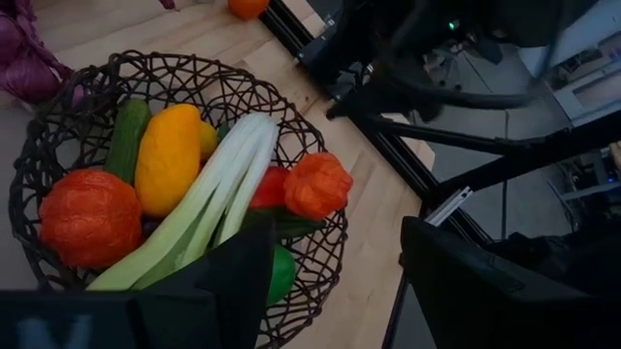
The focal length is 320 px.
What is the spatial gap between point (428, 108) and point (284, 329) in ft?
0.92

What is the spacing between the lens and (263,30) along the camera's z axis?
60.3 cm

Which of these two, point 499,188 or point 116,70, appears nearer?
point 116,70

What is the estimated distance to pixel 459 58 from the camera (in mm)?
3861

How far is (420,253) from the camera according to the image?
0.296ft

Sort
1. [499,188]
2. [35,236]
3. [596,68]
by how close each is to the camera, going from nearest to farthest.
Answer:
[35,236] → [499,188] → [596,68]

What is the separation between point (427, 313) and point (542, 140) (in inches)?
23.18

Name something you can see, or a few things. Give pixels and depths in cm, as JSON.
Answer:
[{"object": "cucumber", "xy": [127, 141], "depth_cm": 31.1}, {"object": "orange pepper", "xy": [89, 218], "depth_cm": 22.8}]

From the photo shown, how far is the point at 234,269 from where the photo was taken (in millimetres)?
67

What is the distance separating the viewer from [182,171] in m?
0.30

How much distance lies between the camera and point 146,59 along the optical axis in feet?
0.99

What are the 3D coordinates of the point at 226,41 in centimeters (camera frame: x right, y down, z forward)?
(-14.7, -23.2, 53.3)

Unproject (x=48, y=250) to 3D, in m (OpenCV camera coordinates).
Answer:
(-0.188, 0.052, 0.220)

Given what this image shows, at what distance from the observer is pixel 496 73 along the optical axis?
14.784 ft

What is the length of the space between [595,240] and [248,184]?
2.545 ft

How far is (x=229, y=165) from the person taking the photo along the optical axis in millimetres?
332

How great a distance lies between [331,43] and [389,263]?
426 millimetres

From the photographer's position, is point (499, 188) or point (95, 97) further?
point (499, 188)
